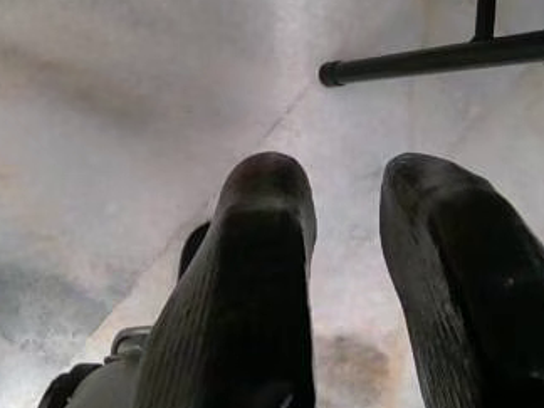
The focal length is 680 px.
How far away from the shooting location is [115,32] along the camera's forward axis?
2.082 ft

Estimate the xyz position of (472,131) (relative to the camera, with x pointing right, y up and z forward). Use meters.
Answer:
(0.193, 0.069, 0.646)

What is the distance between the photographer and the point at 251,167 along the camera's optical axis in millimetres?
111

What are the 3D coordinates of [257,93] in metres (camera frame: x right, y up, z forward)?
(-0.013, 0.105, 0.640)

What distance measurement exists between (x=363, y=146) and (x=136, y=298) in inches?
10.13

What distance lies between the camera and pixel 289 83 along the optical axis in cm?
64.0

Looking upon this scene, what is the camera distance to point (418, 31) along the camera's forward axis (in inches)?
25.14

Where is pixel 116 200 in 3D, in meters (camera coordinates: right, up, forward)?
(-0.147, 0.003, 0.645)

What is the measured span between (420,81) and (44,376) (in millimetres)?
452

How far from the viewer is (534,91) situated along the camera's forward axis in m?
0.645

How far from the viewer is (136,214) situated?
0.646m

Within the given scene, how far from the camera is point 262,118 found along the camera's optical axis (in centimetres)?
64.2

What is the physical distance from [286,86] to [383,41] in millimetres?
103

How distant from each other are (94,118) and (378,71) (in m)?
0.271

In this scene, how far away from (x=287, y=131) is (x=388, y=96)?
4.03 inches

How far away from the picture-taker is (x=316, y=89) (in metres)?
0.641

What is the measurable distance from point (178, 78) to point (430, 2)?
253 millimetres

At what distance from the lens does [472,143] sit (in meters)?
0.647
